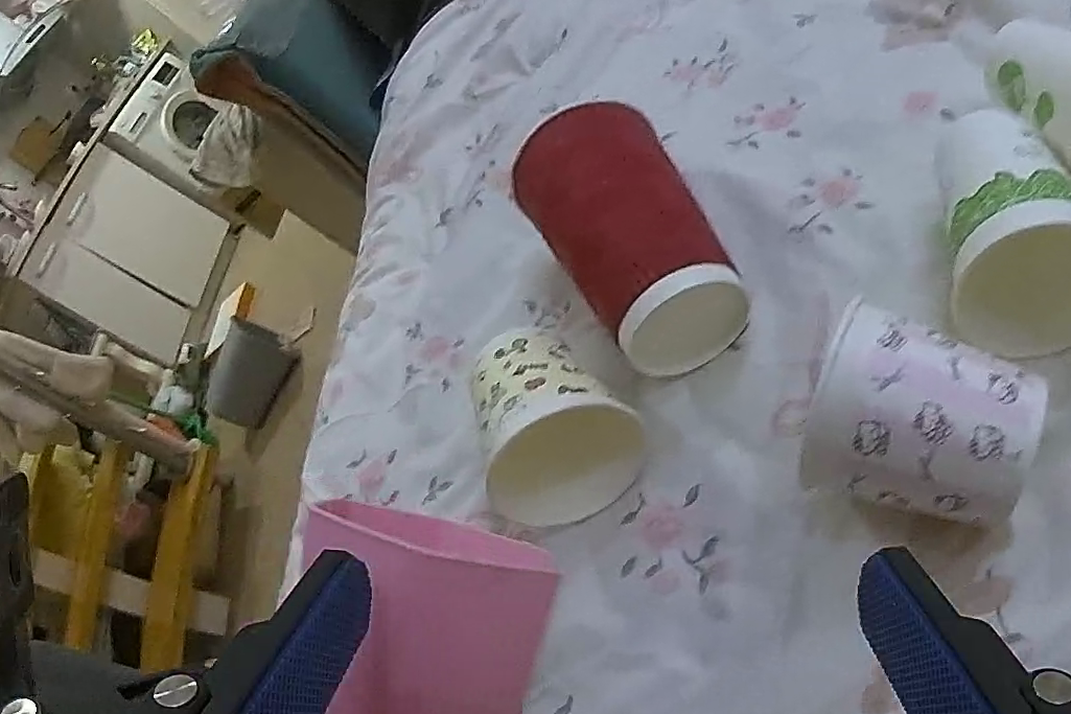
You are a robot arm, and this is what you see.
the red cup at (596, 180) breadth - 0.067m.
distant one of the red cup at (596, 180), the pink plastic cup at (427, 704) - The red cup.
